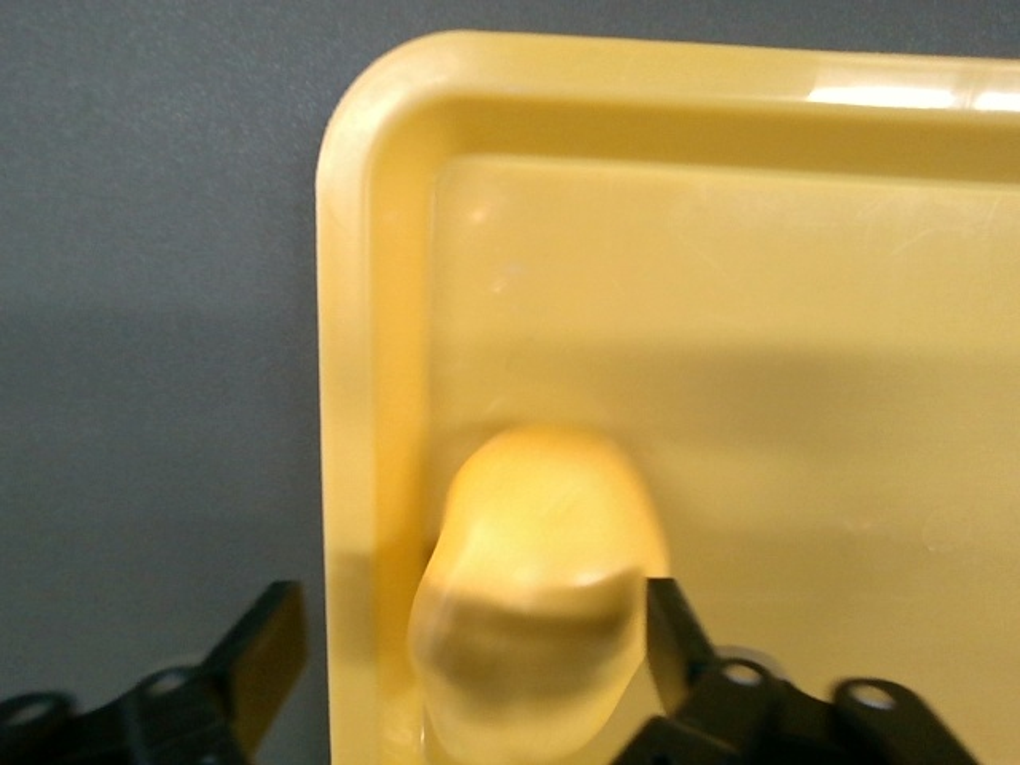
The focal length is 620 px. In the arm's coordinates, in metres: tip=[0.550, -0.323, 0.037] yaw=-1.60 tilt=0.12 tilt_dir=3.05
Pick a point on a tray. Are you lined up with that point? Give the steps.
Tray: at (730, 258)
Where the gripper would land: (476, 622)
Error right in the image ≈ 0.075 m
Error up in the image ≈ 0.093 m
Image right, in the arm's axes = (cos(yaw), sin(yaw)) = (cos(-1.60), sin(-1.60)) = (-0.029, -1.000)
Image up, in the arm's axes = (-sin(yaw), cos(yaw)) = (1.000, -0.029)
Move = error right * image right + error up * image up = 0.075 * (-0.029, -1.000) + 0.093 * (1.000, -0.029) = (0.091, -0.078) m
Goal = tip + move = (0.550, -0.323) + (0.091, -0.078) = (0.641, -0.401) m
Distance to move = sqrt(0.091^2 + (-0.078)^2) = 0.120 m
Lined up (within 0.02 m)? 0.120 >= 0.02, so no
